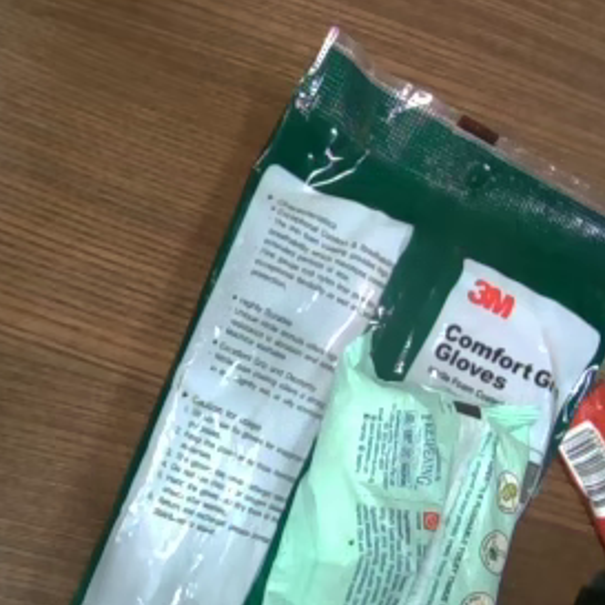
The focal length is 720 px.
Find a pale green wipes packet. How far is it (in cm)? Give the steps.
Position in the image: (382, 586)
Edge pixels: (280, 540), (492, 603)
Apparent span = sqrt((492 - 280)^2 + (603 - 540)^2) = 221 px
Real span: about 6.4 cm
Distance = focal length * real span / apparent span = 720 * 6.4 / 221 = 20.9 cm
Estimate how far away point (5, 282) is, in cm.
22.5
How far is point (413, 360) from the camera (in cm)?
23.2
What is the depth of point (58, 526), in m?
0.228
